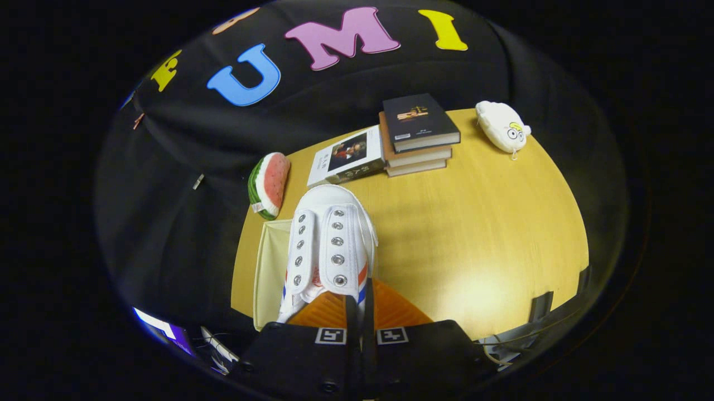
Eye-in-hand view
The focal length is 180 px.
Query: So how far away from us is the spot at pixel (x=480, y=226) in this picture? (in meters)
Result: about 0.34 meters
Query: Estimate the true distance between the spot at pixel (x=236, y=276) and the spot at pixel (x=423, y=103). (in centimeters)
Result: about 97 centimeters
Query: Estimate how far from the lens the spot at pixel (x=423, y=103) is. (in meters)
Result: about 0.46 meters
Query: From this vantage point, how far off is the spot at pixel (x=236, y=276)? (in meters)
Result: about 0.55 meters
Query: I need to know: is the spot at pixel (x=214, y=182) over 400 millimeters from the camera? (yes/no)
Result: yes
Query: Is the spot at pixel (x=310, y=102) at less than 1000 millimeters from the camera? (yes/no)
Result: yes
